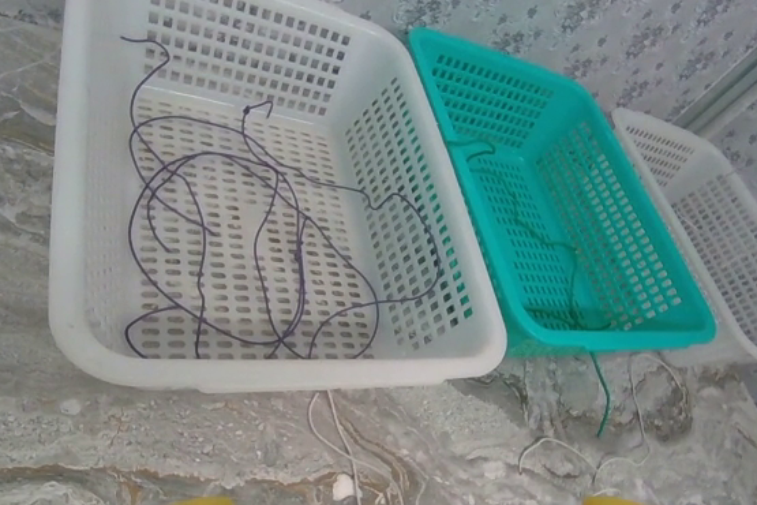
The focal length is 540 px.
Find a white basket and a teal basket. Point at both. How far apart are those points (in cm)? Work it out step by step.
White basket: pixel (352, 120), depth ≈ 52.6 cm
Teal basket: pixel (591, 276), depth ≈ 60.5 cm
Offset in the image plane ≈ 30.1 cm
Depth offset = 60.5 - 52.6 = 7.9 cm
Total distance = √(offset in the image plane² + depth offset²) = √(30.1² + 7.9²) = 31.1 cm
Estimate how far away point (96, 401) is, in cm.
32.3
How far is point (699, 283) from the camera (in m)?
0.543
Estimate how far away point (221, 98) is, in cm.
47.8
